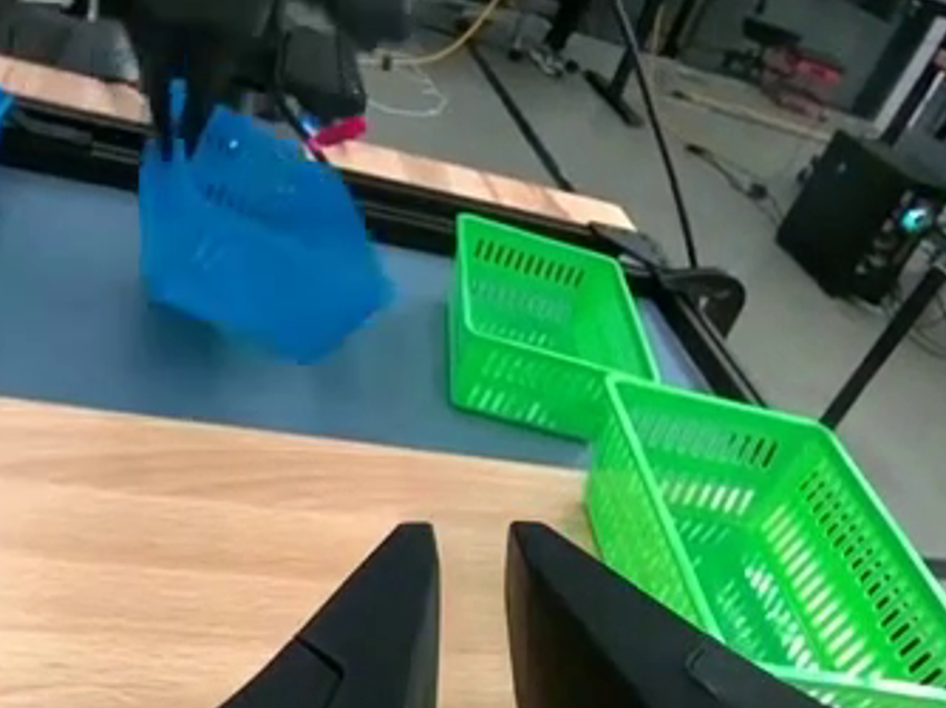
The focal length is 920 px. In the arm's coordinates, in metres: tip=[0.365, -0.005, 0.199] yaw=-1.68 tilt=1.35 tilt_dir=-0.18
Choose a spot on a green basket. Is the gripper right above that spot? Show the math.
Green basket: at (746, 531)
Going straight down, the gripper lands: below the picture
Error right in the picture: about 0.195 m
Error up in the picture: about 0.241 m
Picture right, in the arm's axes = (cos(yaw), sin(yaw)) = (cos(-1.68), sin(-1.68)) = (-0.109, -0.994)
Picture up, in the arm's axes = (-sin(yaw), cos(yaw)) = (0.994, -0.109)
Move = error right * picture right + error up * picture up = 0.195 * (-0.109, -0.994) + 0.241 * (0.994, -0.109) = (0.218, -0.220) m
Goal = tip + move = (0.365, -0.005) + (0.218, -0.220) = (0.583, -0.225) m
Distance to move = sqrt(0.218^2 + (-0.220)^2) = 0.310 m
Lined up (within 0.02 m)? 0.310 >= 0.02, so no
